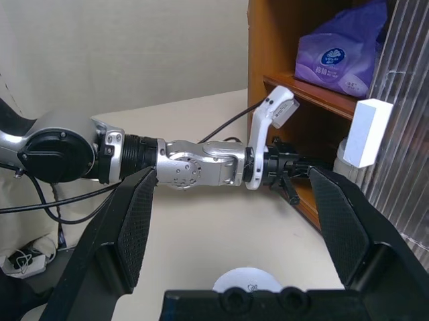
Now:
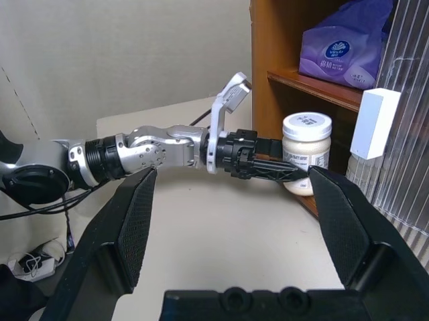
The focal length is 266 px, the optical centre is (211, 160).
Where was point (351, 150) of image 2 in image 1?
[343, 157]
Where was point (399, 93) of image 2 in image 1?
[391, 105]
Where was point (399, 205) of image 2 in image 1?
[388, 213]
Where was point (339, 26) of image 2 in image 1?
[335, 34]
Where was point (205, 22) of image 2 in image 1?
[202, 21]
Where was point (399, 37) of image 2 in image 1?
[392, 50]
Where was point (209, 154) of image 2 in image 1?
moved
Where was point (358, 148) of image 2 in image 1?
[351, 157]
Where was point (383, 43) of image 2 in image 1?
[377, 53]
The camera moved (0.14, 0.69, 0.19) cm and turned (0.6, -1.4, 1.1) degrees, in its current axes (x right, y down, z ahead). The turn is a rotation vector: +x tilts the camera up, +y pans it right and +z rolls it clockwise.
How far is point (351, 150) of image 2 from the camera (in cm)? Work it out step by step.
Match in image 1: (343, 157)
Lens distortion: small
With the camera's turn undone = (343, 157) rotated by (-0.6, 1.4, -1.1) degrees = (351, 157)
Disparity in y = 157 - 150 = 7 px, too small to triangulate
Depth ~ 22.1 cm
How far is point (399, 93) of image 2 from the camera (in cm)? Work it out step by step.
Match in image 1: (391, 105)
Lens distortion: small
With the camera's turn undone = (391, 105) rotated by (-0.6, 1.4, -1.1) degrees = (399, 103)
Disparity in y = 103 - 93 = 10 px
Pixels from centre = 103 - 160 = -57 px
Depth = (focal length * move down - pixels from centre * move ahead) / disparity = (266 * 0.69 - (-57) * 0.19) / 10 = (183.54 - (-10.83)) / 10 = 194.37 / 10 = 19.4 cm
